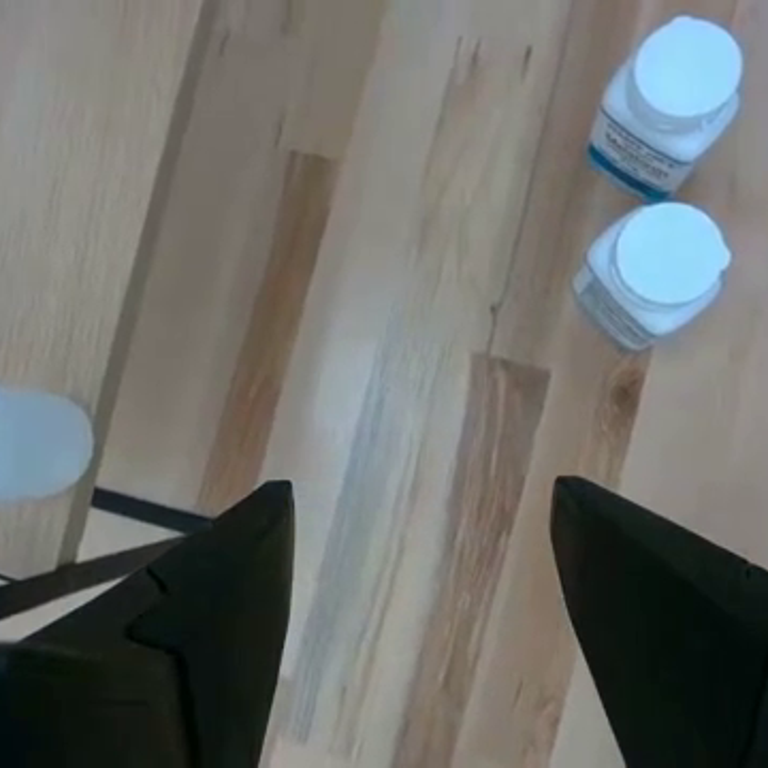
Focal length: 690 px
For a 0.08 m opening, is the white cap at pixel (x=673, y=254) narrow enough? yes
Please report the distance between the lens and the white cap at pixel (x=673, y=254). approx. 0.258 m
